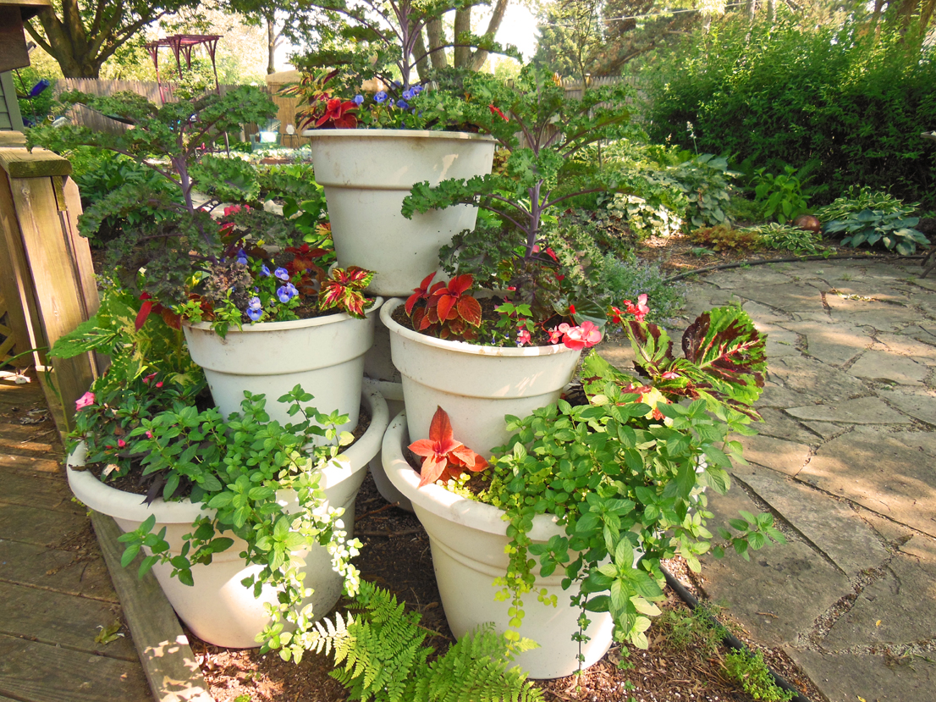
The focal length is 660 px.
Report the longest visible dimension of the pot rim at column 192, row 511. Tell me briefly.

The overall length of the pot rim at column 192, row 511 works out to 47.3 cm.

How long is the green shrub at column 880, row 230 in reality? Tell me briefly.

The estimate for the length of the green shrub at column 880, row 230 is 53.9 cm.

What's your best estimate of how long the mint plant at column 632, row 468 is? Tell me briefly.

At its longest, the mint plant at column 632, row 468 measures roughly 56.6 cm.

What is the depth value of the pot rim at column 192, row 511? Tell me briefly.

The pot rim at column 192, row 511 has a depth from the camera of 99.6 cm.

